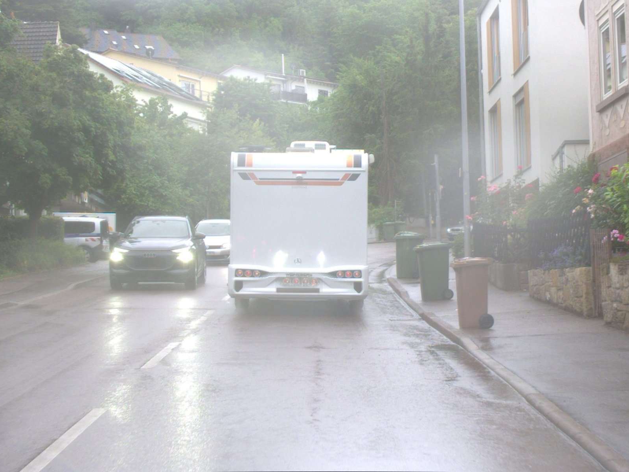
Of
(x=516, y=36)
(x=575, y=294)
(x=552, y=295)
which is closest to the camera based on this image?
(x=575, y=294)

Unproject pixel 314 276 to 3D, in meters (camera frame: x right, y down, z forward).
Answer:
(0.00, 0.62, 20.93)

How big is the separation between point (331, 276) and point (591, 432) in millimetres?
11644

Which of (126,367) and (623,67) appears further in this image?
(623,67)

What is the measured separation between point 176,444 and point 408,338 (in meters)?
8.40

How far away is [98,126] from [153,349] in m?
19.0

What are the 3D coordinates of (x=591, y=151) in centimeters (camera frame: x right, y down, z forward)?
(643, -195, 3129)

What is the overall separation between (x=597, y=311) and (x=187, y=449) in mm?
10286

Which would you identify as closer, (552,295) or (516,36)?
(552,295)

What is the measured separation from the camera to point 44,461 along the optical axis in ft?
28.9

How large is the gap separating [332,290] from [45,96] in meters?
17.2

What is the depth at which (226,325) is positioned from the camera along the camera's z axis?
19855mm

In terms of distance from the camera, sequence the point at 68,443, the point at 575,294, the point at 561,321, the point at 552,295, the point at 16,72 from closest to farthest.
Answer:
the point at 68,443, the point at 561,321, the point at 575,294, the point at 552,295, the point at 16,72

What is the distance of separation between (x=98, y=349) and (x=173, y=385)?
3.93 metres

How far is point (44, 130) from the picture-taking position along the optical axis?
3405cm

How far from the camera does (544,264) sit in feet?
74.3

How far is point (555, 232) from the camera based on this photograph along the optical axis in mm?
21526

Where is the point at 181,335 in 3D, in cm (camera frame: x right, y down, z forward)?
(-180, 134, 1820)

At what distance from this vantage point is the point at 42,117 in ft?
113

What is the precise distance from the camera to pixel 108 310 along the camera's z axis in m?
23.0

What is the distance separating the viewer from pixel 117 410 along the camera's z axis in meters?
10.9

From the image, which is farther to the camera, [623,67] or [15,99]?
[15,99]

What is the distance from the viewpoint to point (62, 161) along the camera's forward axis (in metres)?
33.8
